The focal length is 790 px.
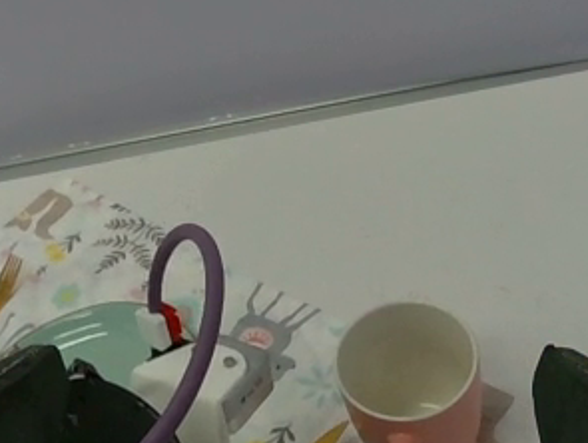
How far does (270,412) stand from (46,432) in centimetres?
42.2

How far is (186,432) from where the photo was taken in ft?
1.19

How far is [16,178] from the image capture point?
821mm

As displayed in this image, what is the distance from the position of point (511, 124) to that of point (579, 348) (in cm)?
24.5

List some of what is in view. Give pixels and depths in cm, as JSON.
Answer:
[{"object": "pink mug", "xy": [411, 374], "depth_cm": 49.8}]

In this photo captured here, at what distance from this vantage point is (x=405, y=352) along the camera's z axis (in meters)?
0.48

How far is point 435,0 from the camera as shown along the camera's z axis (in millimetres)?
728

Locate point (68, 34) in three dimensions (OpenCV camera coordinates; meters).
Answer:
(-0.213, -0.176, 0.747)

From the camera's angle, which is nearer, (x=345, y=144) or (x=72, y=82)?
(x=345, y=144)

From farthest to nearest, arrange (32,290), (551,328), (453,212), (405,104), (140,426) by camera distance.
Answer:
(405,104) → (32,290) → (453,212) → (551,328) → (140,426)

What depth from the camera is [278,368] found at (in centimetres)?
57.4

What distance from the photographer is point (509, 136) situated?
27.22 inches

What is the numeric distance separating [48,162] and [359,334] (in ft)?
1.61

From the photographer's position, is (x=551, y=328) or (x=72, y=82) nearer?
(x=551, y=328)

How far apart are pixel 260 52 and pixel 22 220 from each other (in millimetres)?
283

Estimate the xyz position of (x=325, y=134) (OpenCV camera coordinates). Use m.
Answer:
(0.030, -0.082, 0.753)

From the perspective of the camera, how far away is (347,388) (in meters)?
0.46

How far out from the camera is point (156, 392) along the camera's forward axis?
1.142ft
